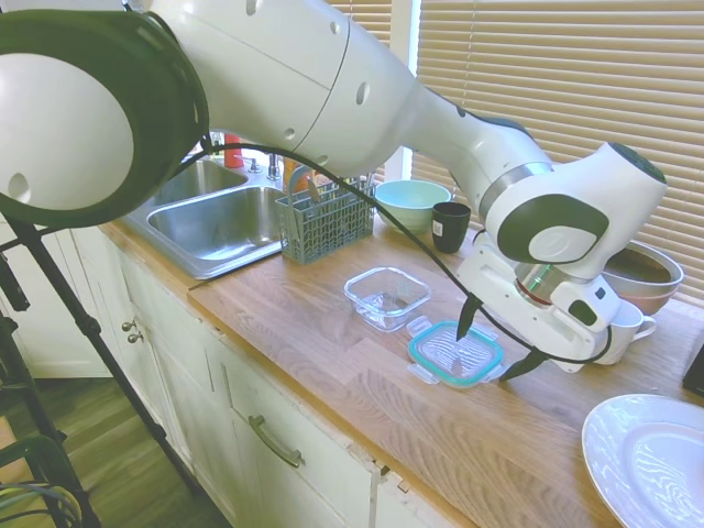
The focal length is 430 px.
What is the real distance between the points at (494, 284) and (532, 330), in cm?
7.5
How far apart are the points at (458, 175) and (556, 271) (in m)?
0.151
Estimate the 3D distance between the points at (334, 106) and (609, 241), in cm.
32.5
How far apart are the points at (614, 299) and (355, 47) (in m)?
0.411
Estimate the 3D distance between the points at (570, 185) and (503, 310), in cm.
22.2
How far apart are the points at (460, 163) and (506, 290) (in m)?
0.186
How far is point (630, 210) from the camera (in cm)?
40.9
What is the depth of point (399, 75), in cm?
29.4
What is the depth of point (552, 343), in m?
0.529
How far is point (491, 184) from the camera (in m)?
0.427
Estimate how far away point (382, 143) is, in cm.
30.2
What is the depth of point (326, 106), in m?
0.271
